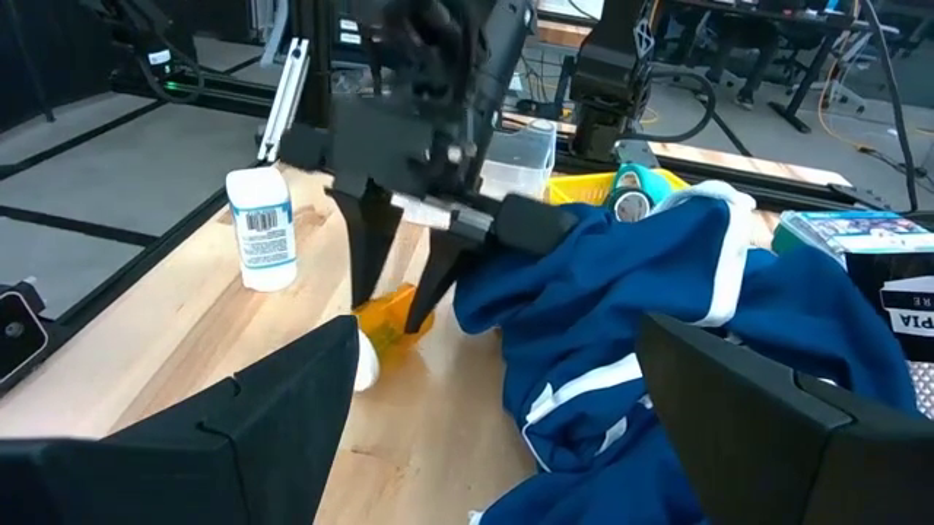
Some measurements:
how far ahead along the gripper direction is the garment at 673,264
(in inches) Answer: About 3.9 inches
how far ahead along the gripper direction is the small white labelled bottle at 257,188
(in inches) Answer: About 8.7 inches
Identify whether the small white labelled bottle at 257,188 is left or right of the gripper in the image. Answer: Left
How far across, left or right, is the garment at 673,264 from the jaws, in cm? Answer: 8.1 centimeters right
